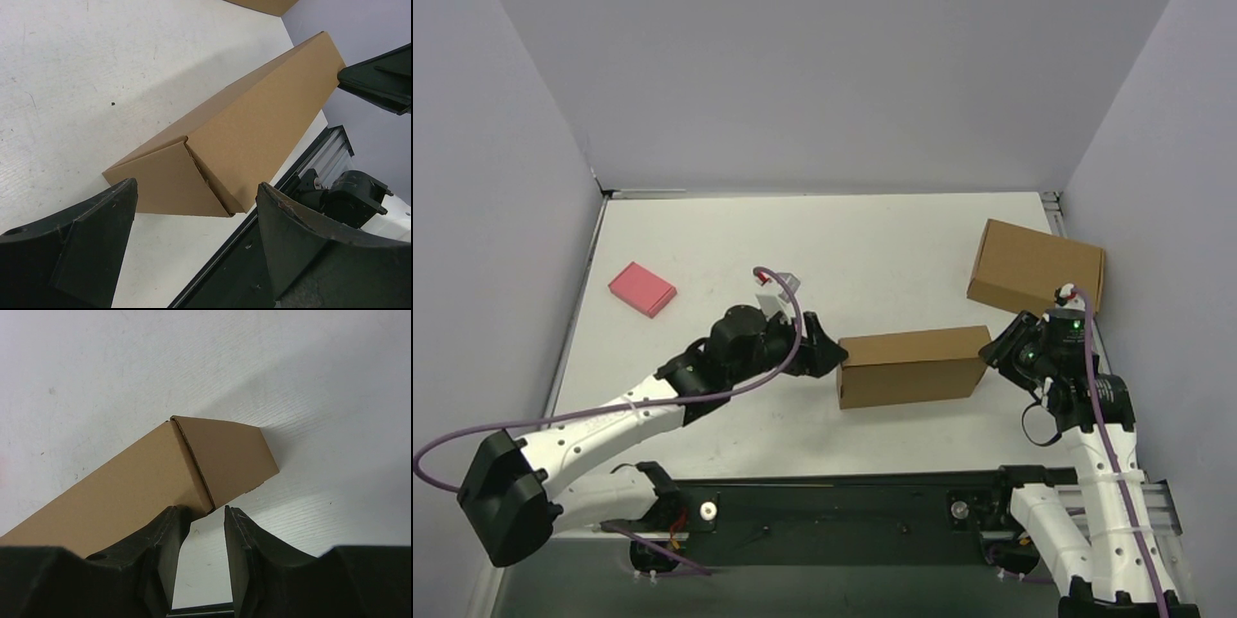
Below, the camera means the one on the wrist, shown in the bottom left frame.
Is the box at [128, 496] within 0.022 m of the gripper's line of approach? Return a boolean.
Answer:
False
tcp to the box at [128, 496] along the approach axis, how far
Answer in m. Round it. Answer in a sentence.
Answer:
The box at [128, 496] lies ahead of the gripper tips, along the gripper axis, by 0.01 m.
